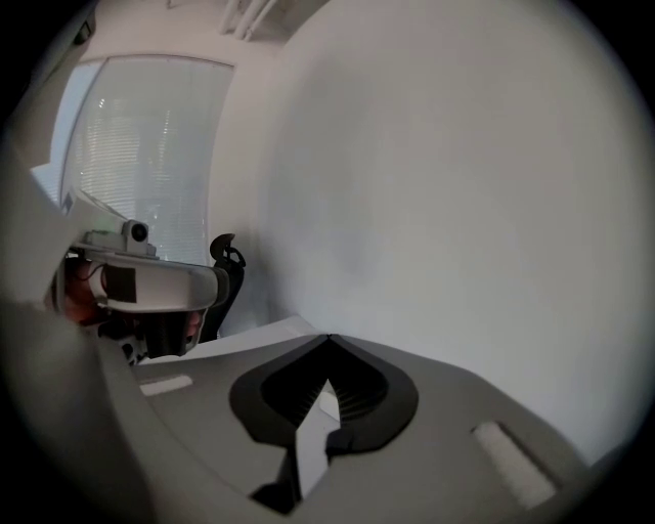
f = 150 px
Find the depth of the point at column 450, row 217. Maybe 21.9 cm.
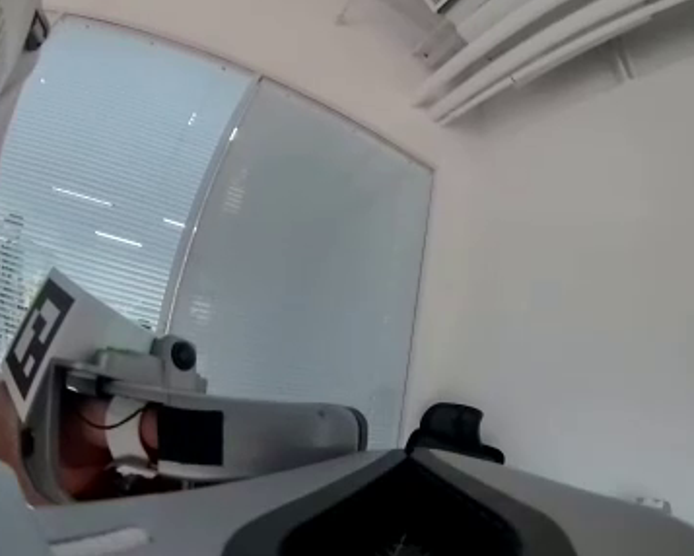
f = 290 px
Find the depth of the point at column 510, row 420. Maybe 116.4 cm.
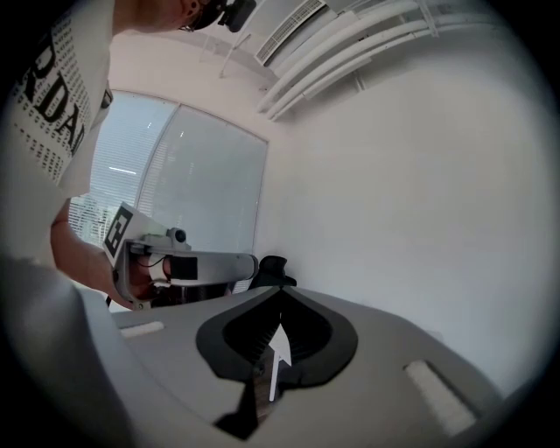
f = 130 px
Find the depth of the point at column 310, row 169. Maybe 135.1 cm.
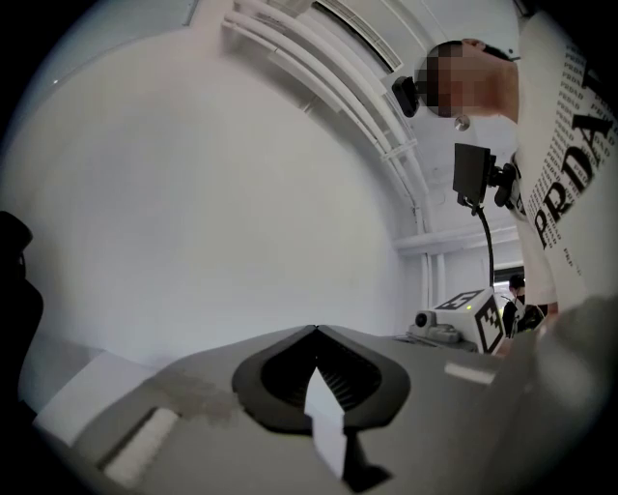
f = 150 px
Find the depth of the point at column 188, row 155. Maybe 51.1 cm.
